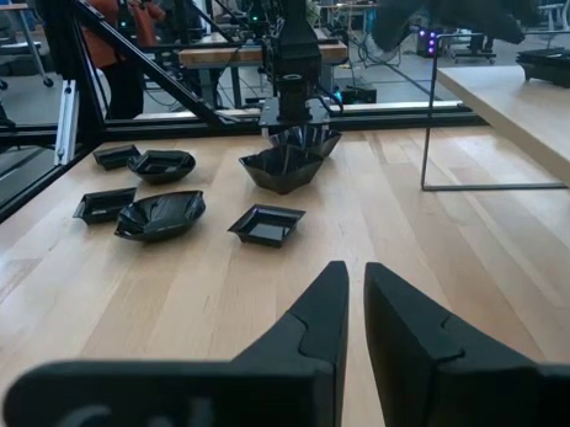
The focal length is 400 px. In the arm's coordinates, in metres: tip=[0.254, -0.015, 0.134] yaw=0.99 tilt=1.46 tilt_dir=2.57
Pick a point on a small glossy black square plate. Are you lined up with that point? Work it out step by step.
Small glossy black square plate: at (265, 227)
Going straight down, the gripper lands: below the picture
Error right in the picture ~ -0.071 m
Error up in the picture ~ 0.291 m
Picture right, in the arm's axes = (cos(yaw), sin(yaw)) = (cos(0.99), sin(0.99)) = (0.549, 0.836)
Picture up, in the arm's axes = (-sin(yaw), cos(yaw)) = (-0.836, 0.549)
Move = error right * picture right + error up * picture up = -0.071 * (0.549, 0.836) + 0.291 * (-0.836, 0.549) = (-0.282, 0.100) m
New position = tip + move = (0.254, -0.015) + (-0.282, 0.100) = (-0.028, 0.085) m
Length of the move = sqrt((-0.282)**2 + 0.100**2) = 0.299 m
Lined up (within 0.02 m)? 0.299 >= 0.02, so no
